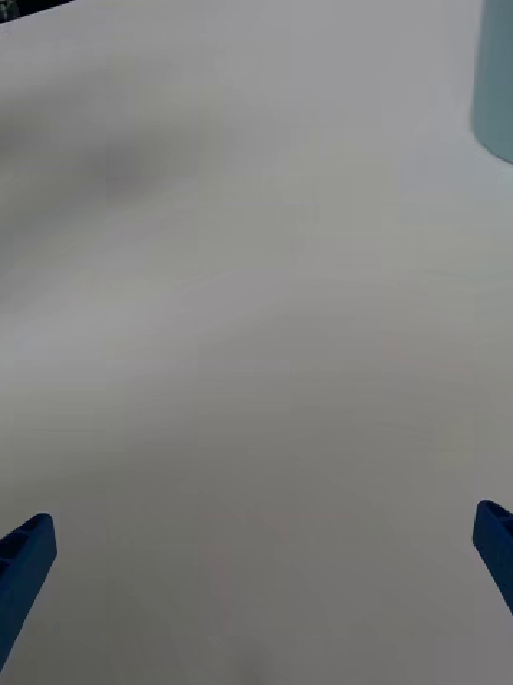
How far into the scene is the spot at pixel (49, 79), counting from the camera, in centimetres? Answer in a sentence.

The distance from the camera to the spot at pixel (49, 79) is 60.4cm.

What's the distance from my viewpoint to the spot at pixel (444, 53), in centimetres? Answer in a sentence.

The distance from the camera to the spot at pixel (444, 53) is 50.6cm.

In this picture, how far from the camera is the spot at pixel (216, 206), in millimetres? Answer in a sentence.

The camera sees the spot at pixel (216, 206) at a depth of 420mm.

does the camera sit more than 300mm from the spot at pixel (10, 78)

yes

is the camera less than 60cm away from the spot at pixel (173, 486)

yes

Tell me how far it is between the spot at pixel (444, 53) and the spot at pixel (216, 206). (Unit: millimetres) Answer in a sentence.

The Euclidean distance from the spot at pixel (444, 53) to the spot at pixel (216, 206) measures 265mm.

